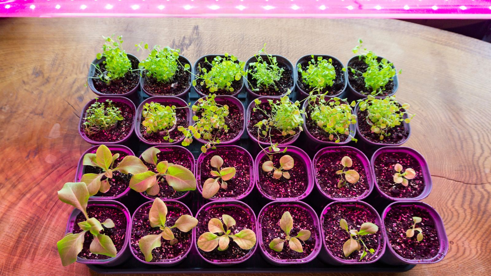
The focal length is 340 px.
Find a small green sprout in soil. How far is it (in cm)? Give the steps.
Location: (90, 225)
Edges: (73, 183), (90, 252)
Span in pixels = √((90 - 73)² + (252 - 183)²) = 71 px
Physical span ≈ 7.2 cm
Depth = focal length × physical span / span in pixels = 340 × 7.2 / 71 = 34.5 cm
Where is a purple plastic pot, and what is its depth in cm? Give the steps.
Location: (439, 228)
Edges: (385, 262), (441, 217)
Span in pixels = √((441 - 385)² + (262 - 217)²) = 72 px
Physical span ≈ 8.2 cm
Depth = focal length × physical span / span in pixels = 340 × 8.2 / 72 = 38.7 cm
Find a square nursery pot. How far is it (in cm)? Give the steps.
Location: (112, 232)
Edges: (95, 200), (114, 266)
Span in pixels = √((114 - 95)² + (266 - 200)²) = 69 px
Physical span ≈ 7.6 cm
Depth = focal length × physical span / span in pixels = 340 × 7.6 / 69 = 37.4 cm
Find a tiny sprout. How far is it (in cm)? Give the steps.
Location: (166, 231)
Edges: (141, 250), (188, 214)
Span in pixels = √((188 - 141)² + (250 - 214)²) = 59 px
Physical span ≈ 6.1 cm
Depth = focal length × physical span / span in pixels = 340 × 6.1 / 59 = 35.2 cm
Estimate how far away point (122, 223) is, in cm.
38.4
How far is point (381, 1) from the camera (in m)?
0.441
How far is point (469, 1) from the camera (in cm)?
43.5
